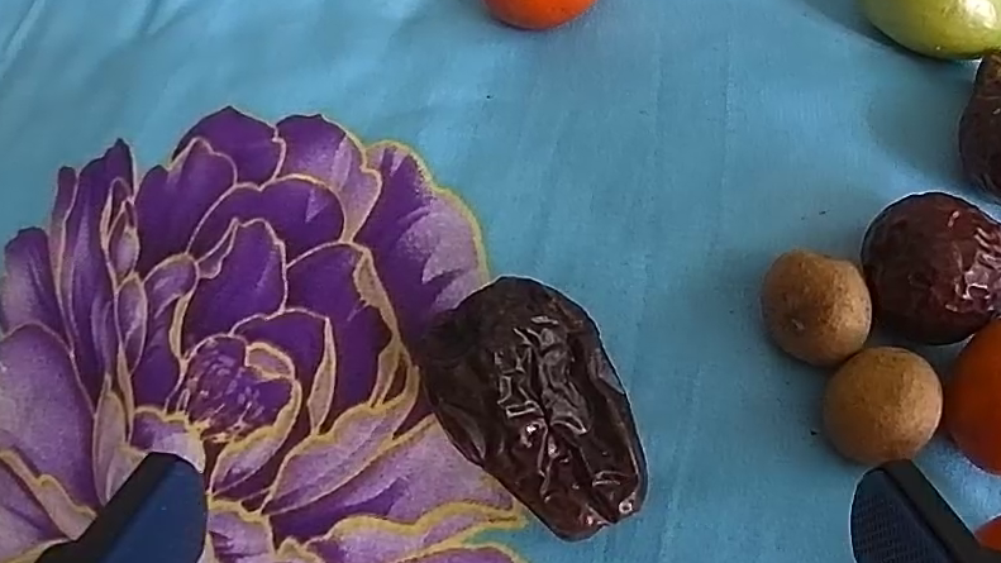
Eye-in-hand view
### If this photo were rotated a quarter turn clockwise, which part would the blue flowered cloth located at (161, 171) end up in, top or bottom?
Top.

### Suppose the planner mirrors the frame horizontally. Which side, left or right, holds the blue flowered cloth located at (161, 171)?
Right.

